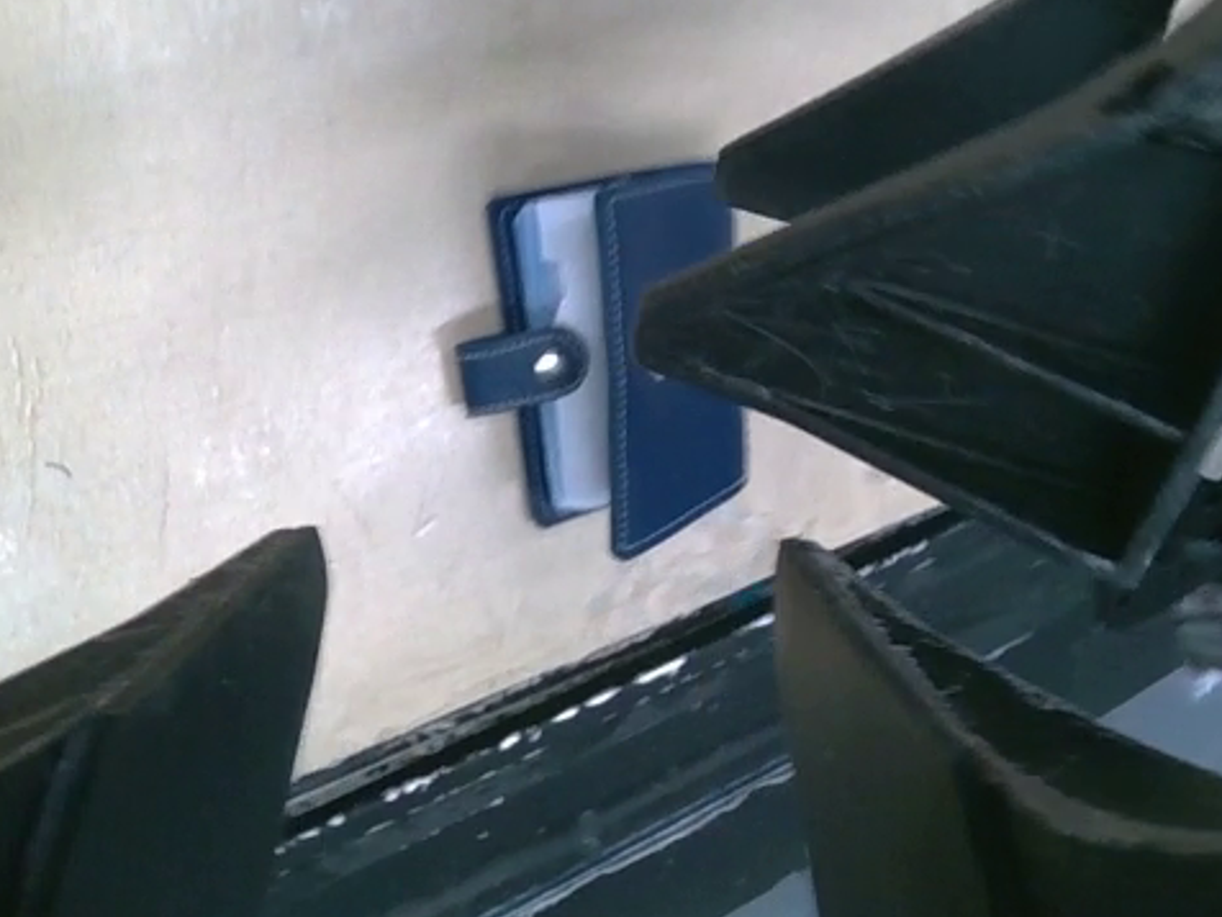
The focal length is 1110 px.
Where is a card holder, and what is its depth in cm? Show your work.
Position in the image: (630, 440)
Opposite edges: (589, 183), (606, 506)
Size in the image = √((606 − 589)² + (506 − 183)²) = 323 px
Real size ≈ 9.9 cm
Distance = focal length × real size ÷ size in the image = 1110 × 9.9 ÷ 323 = 34.0 cm
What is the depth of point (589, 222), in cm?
32.5
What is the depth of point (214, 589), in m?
0.12
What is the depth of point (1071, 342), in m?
0.15
